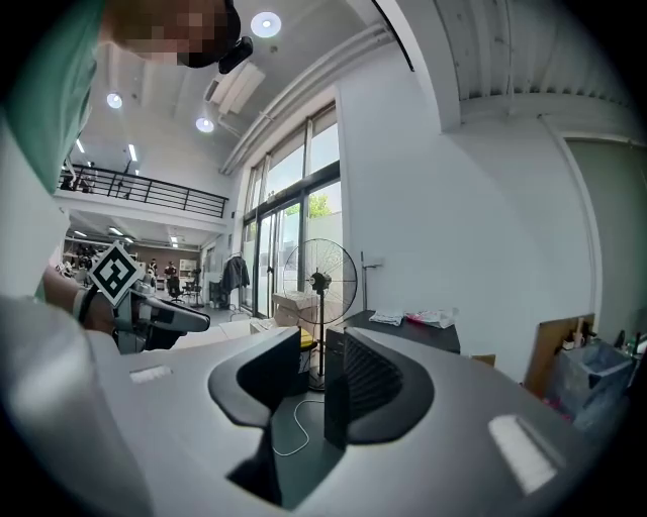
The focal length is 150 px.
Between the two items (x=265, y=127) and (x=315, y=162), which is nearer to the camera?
(x=315, y=162)

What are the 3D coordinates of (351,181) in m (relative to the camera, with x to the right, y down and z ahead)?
(0.333, -0.786, 1.598)

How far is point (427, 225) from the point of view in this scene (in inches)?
42.65

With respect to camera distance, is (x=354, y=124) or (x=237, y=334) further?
(x=237, y=334)

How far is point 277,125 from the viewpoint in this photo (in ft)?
9.818

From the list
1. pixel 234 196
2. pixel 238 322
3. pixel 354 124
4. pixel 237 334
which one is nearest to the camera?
pixel 354 124

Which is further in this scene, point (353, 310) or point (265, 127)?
point (265, 127)

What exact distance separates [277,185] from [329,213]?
1.777 metres

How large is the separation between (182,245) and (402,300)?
7164mm

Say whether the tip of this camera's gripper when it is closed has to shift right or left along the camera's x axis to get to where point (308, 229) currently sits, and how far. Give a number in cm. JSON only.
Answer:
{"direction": "left", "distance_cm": 19.6}

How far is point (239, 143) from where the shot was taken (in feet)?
11.543

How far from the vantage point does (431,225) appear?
106.3 centimetres

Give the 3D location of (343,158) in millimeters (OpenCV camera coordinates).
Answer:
(265, -1140, 1681)

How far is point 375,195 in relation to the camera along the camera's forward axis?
140.2cm

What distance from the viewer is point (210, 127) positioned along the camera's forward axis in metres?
2.859

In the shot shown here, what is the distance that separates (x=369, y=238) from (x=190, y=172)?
5.788 meters

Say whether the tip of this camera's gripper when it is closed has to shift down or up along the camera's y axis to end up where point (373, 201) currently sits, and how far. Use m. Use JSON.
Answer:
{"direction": "up", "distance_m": 0.544}

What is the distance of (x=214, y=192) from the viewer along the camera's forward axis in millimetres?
4375

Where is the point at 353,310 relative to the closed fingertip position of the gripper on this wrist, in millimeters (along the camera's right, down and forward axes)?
(318, 522, 1310)

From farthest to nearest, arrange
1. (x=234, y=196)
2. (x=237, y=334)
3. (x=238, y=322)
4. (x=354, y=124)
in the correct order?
(x=234, y=196)
(x=238, y=322)
(x=237, y=334)
(x=354, y=124)

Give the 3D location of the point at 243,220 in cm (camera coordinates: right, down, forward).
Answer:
(-229.2, -91.1, 415.4)

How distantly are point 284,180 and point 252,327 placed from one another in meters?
2.846

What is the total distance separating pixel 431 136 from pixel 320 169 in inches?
64.22

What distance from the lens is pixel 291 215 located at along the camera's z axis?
9.110 ft

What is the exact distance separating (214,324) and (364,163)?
379.8cm

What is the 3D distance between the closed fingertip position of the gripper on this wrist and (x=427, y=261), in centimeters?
127.6

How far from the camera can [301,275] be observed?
235.4cm
